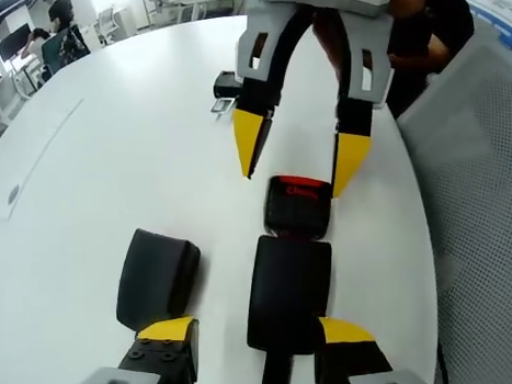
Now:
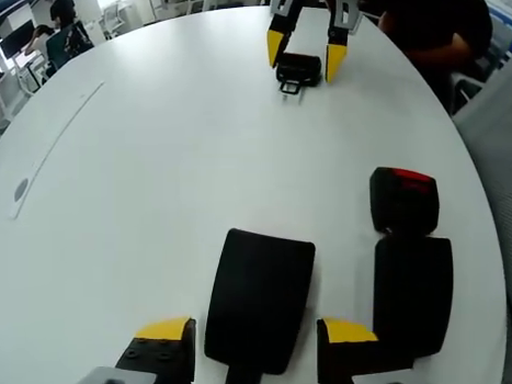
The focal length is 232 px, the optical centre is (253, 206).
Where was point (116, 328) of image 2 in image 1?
[74, 298]
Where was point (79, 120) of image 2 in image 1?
[64, 129]
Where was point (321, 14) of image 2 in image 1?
hidden
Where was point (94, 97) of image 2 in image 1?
[78, 108]
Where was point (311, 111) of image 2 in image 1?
hidden
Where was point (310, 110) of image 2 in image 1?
hidden
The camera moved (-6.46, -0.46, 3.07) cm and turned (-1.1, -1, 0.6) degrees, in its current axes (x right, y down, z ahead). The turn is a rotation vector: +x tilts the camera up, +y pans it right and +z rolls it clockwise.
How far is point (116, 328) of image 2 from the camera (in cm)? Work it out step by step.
In image 1: (74, 298)
Lens distortion: too large to triangulate
Depth by eye: about 13.4 cm
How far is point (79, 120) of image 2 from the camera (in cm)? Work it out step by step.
In image 1: (64, 129)
Lens distortion: too large to triangulate
Depth by eye: about 27.2 cm
